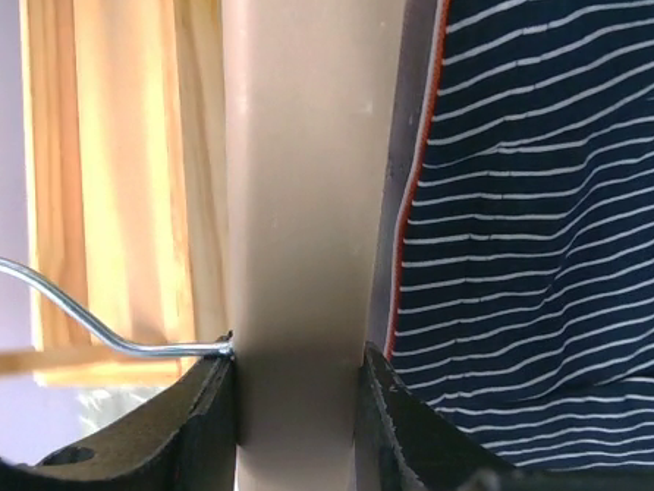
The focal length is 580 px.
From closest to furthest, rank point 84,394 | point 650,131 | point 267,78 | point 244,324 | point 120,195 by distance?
point 267,78
point 244,324
point 650,131
point 120,195
point 84,394

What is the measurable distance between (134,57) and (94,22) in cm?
8.7

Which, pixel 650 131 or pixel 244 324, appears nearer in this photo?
pixel 244 324

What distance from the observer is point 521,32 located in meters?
0.200

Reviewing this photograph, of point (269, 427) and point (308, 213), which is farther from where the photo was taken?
point (269, 427)

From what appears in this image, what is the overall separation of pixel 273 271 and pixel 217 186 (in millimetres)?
315

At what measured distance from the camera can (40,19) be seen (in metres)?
0.571

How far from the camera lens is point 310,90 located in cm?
9.7

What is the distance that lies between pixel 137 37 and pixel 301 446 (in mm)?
483

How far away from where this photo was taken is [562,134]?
0.211 meters

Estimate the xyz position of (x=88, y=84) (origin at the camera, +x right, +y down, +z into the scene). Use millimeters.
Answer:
(-233, -157, 570)

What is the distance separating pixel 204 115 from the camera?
417 millimetres

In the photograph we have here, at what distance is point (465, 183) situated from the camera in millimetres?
210

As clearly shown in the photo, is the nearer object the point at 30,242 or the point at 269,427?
the point at 269,427

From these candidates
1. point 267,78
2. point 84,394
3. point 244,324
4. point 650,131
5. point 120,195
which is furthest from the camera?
point 84,394

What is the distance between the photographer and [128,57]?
0.528m

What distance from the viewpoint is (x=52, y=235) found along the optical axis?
539mm

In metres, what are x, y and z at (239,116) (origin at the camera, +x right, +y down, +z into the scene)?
(-0.015, -0.022, 0.098)

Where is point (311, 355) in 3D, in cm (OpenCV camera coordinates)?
(-0.3, 2.3, 12.0)

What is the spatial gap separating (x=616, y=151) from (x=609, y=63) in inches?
1.23

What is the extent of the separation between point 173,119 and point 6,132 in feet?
0.892

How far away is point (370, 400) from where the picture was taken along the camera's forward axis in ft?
0.342

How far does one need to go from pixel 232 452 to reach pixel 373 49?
3.21 inches
